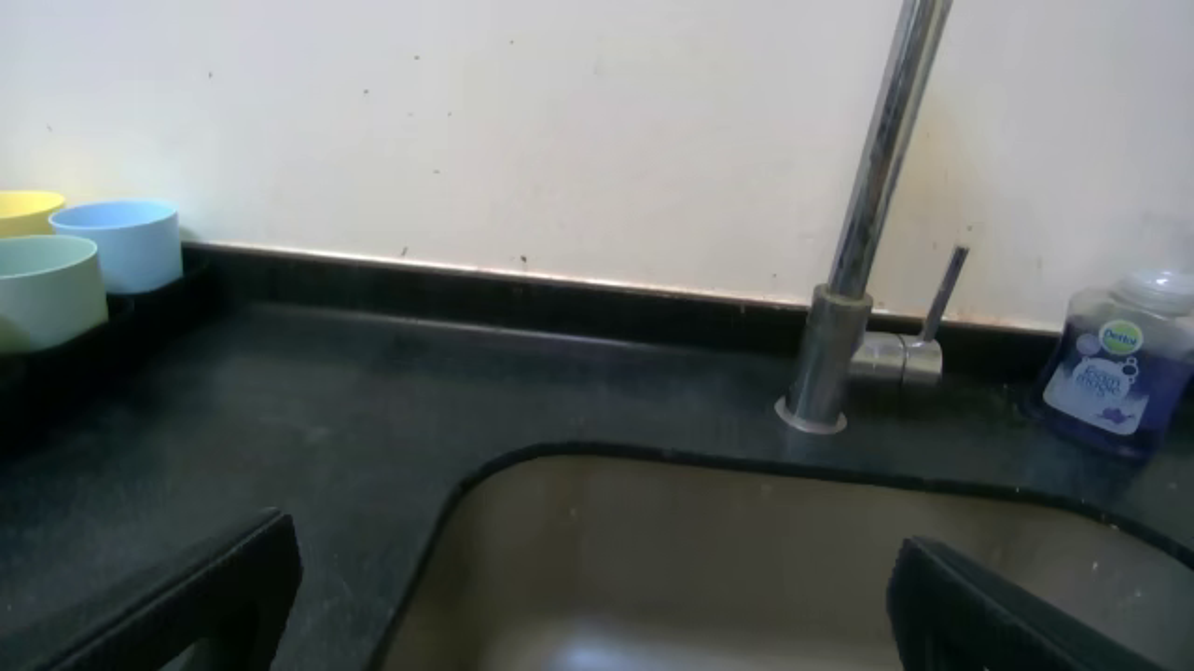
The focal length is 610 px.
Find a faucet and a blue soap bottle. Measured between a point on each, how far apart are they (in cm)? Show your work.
Faucet: at (847, 353), depth ≈ 37.0 cm
Blue soap bottle: at (1112, 381), depth ≈ 38.5 cm
Offset across the image ≈ 17.8 cm
Depth offset = 38.5 − 37.0 = 1.5 cm
Total distance = √(offset across the image² + depth offset²) = √(17.8² + 1.5²) = 17.9 cm
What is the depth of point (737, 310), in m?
0.46
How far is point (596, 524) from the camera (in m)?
0.35
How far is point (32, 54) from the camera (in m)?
0.44
